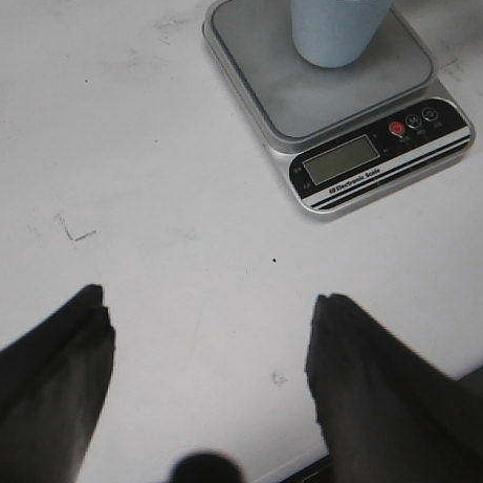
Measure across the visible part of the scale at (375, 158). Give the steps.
True span: about 14.5 cm
Edge pixels: (258, 125), (416, 36)
Span in pixels = sqrt((416 - 258)^2 + (125 - 36)^2) = 181 px
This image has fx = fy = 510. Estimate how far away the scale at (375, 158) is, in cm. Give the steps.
Distance = focal length * true span / span in pixels = 510 * 14.5 / 181 = 40.9 cm
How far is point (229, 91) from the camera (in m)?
0.431
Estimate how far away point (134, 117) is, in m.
0.425
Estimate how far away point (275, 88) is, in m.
0.389
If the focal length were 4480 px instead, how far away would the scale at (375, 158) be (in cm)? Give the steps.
Distance = focal length * true span / span in pixels = 4480 * 14.5 / 181 = 358.9 cm
